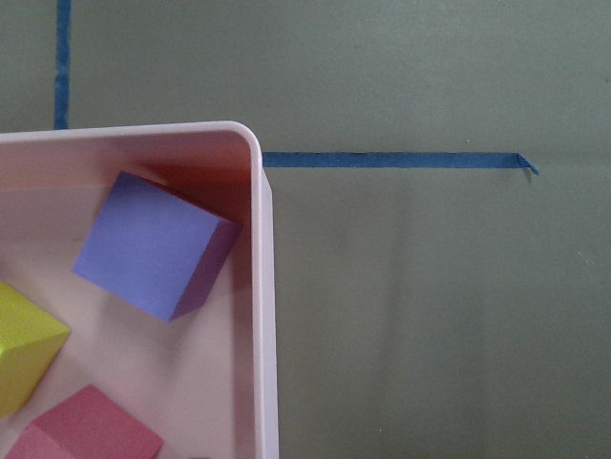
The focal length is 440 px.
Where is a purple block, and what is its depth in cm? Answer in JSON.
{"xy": [156, 249], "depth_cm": 23.5}
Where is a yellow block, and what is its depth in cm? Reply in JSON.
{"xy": [32, 335], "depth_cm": 26.6}
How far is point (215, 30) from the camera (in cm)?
30.1
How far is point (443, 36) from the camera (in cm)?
29.1
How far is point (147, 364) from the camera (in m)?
0.29
